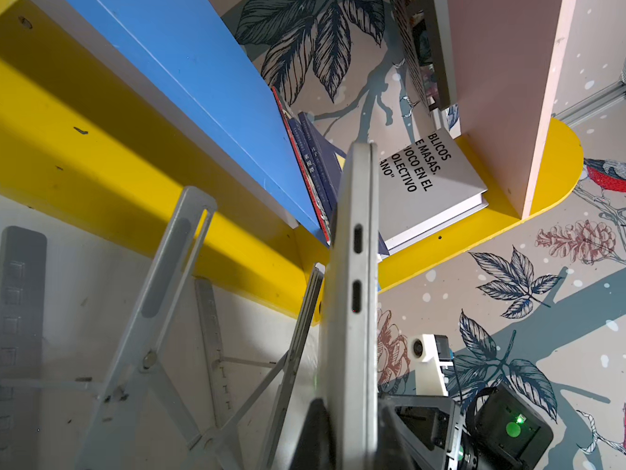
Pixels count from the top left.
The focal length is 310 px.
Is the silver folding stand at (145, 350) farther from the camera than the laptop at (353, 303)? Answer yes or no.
yes
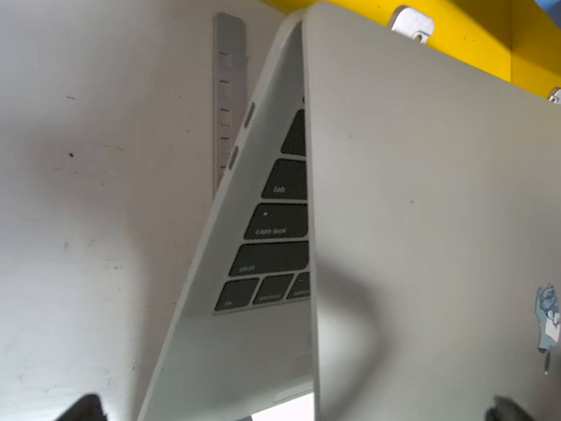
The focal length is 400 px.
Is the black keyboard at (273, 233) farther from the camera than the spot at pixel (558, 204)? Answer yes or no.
no
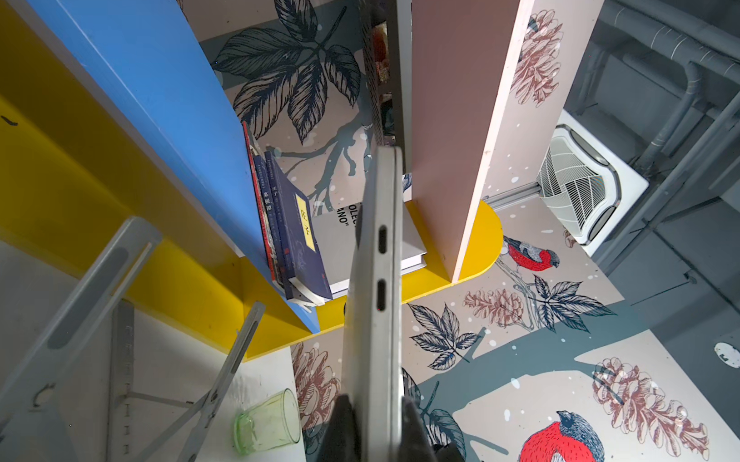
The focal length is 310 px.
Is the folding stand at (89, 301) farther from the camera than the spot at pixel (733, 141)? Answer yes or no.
no
